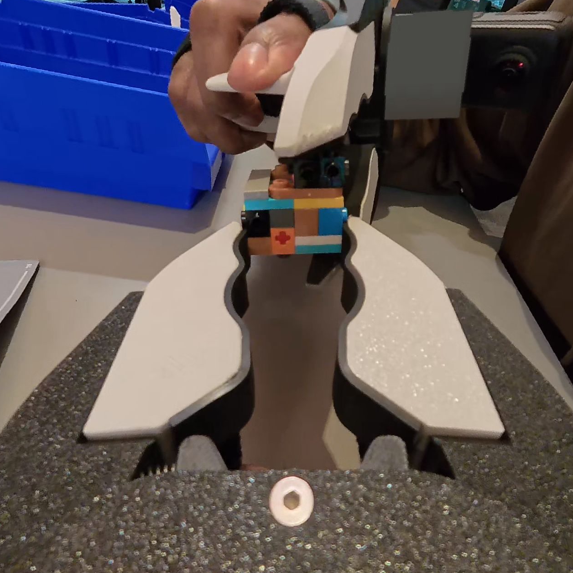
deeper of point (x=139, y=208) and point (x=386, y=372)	point (x=139, y=208)
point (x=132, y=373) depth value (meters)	0.075
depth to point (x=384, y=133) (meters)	0.189
